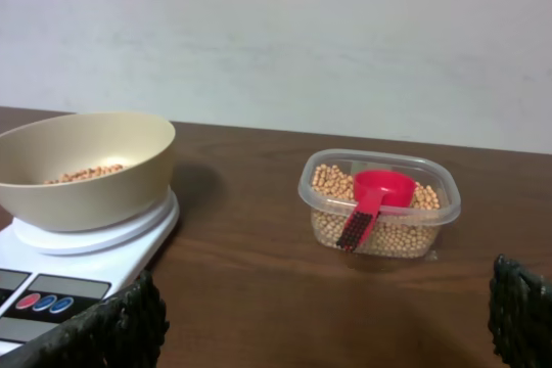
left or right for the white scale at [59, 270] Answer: left
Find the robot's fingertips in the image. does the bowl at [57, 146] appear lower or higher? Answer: Higher
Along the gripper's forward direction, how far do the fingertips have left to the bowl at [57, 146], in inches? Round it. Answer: 11
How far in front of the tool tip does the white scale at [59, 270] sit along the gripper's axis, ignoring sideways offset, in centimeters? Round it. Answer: 15
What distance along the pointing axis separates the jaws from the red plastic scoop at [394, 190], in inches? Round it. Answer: 10
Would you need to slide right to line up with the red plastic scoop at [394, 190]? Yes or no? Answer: Yes
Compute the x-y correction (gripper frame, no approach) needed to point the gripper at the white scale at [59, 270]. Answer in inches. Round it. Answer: 9 to the left and 5 down
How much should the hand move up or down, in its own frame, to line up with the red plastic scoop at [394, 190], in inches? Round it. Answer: 3 down
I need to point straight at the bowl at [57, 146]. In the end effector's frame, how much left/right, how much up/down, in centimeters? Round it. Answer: 28 to the left and 4 down
